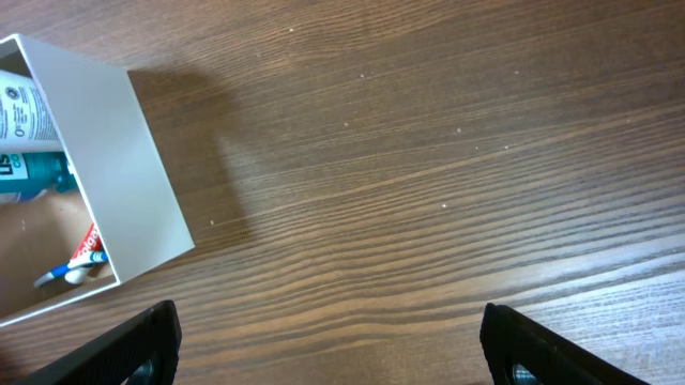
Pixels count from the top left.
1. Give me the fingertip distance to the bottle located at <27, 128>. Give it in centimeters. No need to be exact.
Around 27 cm to the bottle located at <27, 128>.
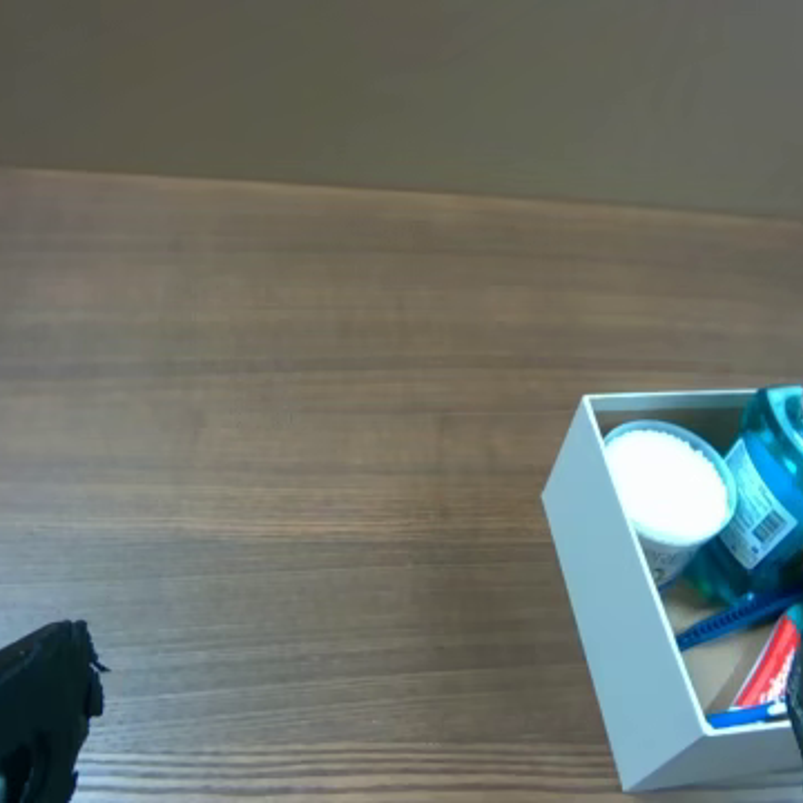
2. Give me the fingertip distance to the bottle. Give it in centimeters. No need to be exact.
Around 32 cm to the bottle.
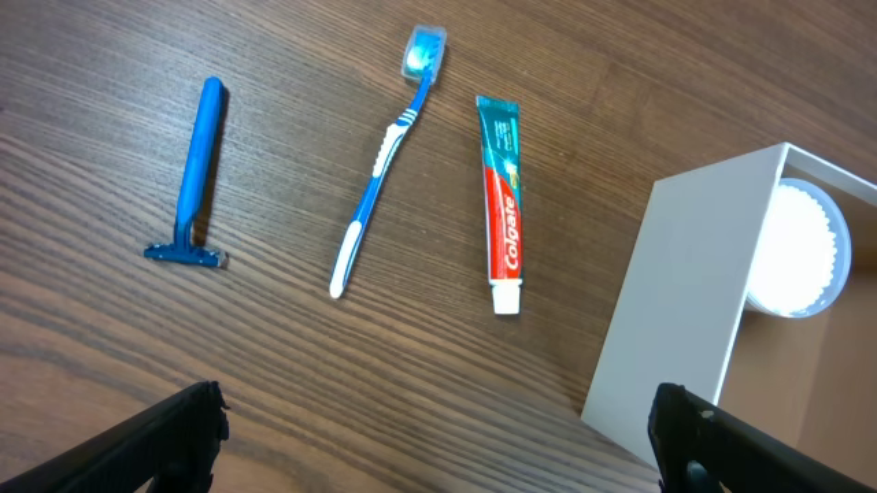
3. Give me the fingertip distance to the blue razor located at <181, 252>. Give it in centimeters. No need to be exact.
Around 22 cm to the blue razor located at <181, 252>.
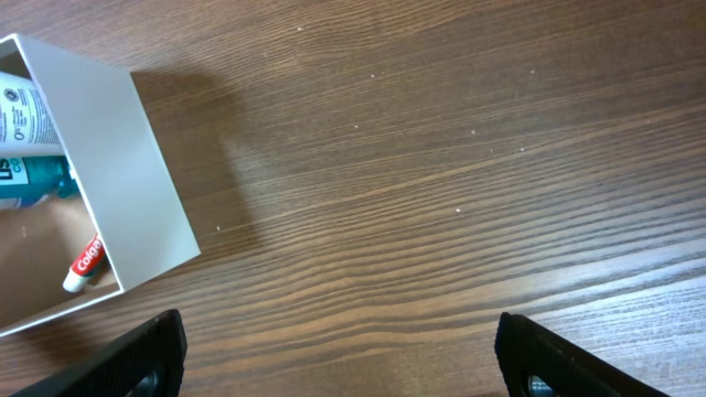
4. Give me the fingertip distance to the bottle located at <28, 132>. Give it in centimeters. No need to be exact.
Around 27 cm to the bottle located at <28, 132>.
